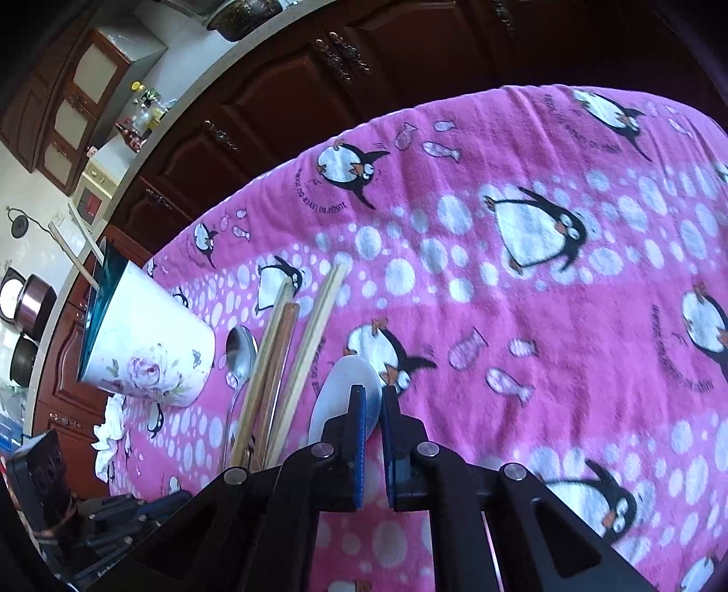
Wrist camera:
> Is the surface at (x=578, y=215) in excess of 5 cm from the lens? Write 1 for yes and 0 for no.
1
